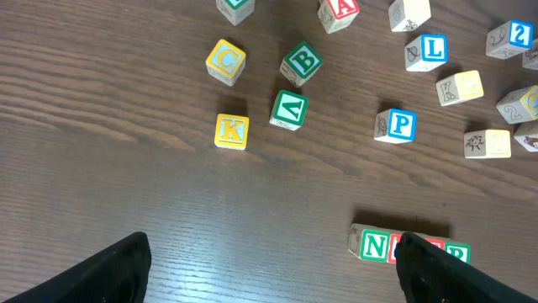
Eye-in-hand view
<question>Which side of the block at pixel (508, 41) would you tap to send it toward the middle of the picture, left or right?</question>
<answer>right</answer>
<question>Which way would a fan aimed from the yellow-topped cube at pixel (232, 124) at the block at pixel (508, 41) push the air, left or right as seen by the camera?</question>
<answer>right</answer>
